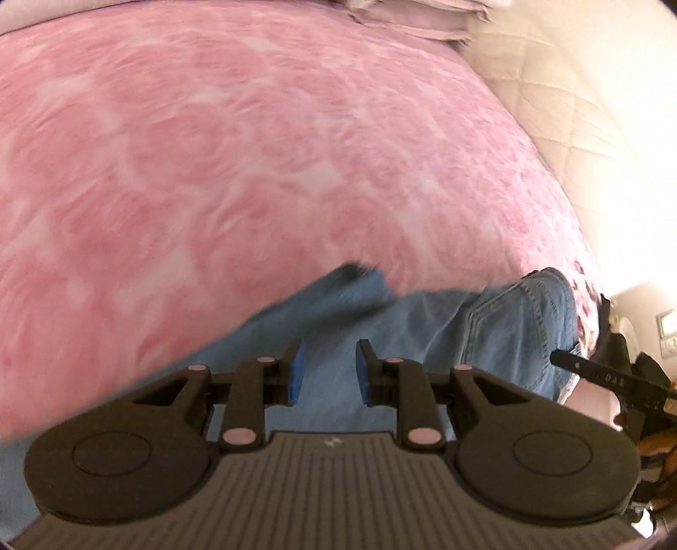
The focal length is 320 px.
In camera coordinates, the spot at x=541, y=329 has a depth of 28.8 centimeters.
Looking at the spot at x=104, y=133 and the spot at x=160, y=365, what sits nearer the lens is the spot at x=160, y=365.
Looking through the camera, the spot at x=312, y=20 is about 42.7 centimeters away.
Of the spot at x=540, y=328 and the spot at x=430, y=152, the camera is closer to the spot at x=540, y=328.
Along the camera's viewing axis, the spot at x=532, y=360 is 28.0 centimeters out.
